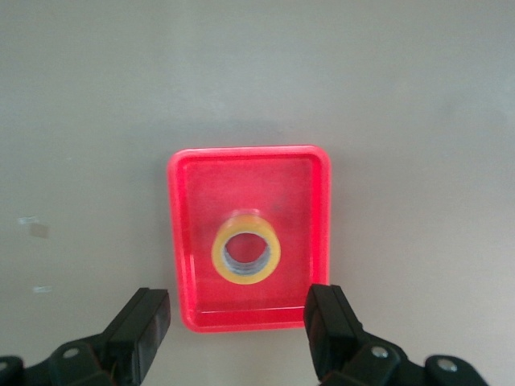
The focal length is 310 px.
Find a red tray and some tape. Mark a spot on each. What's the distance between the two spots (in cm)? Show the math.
Red tray: at (276, 185), depth ≈ 54.0 cm
Tape: at (235, 271), depth ≈ 53.0 cm
Offset in the image plane ≈ 16.3 cm
Depth offset = 54.0 − 53.0 = 1.0 cm
Distance = √(offset in the image plane² + depth offset²) = √(16.3² + 1.0²) = 16.3 cm
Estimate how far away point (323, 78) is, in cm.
50.7
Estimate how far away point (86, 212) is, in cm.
53.6
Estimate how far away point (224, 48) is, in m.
0.491
